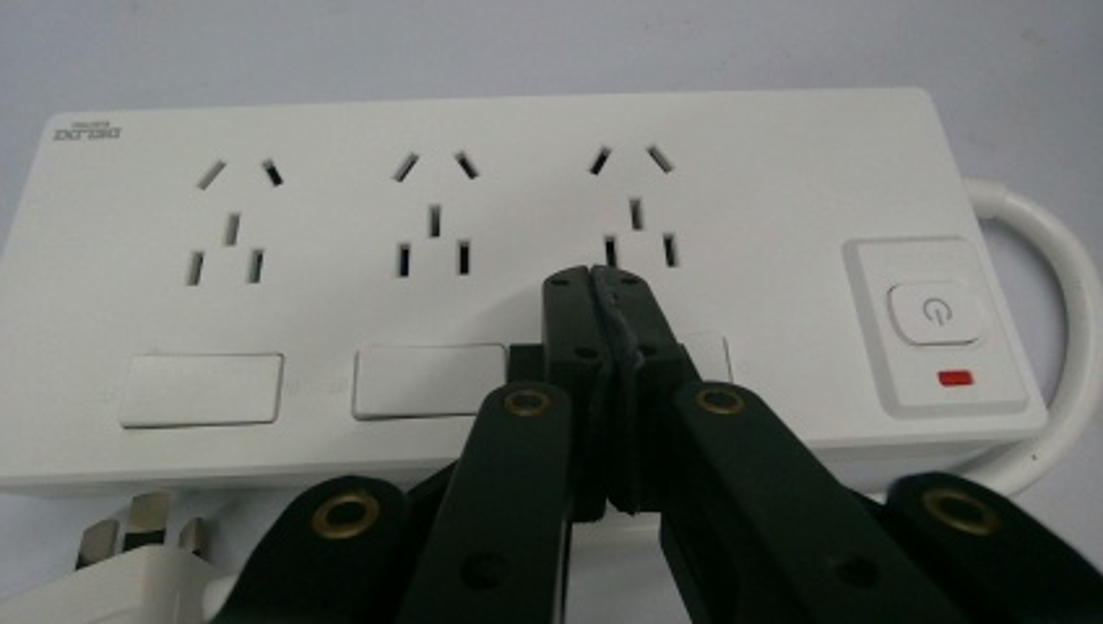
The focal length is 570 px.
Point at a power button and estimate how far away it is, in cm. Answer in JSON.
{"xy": [935, 318], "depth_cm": 10.9}
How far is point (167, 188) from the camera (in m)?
0.122
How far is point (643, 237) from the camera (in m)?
0.118
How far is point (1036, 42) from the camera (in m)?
0.171
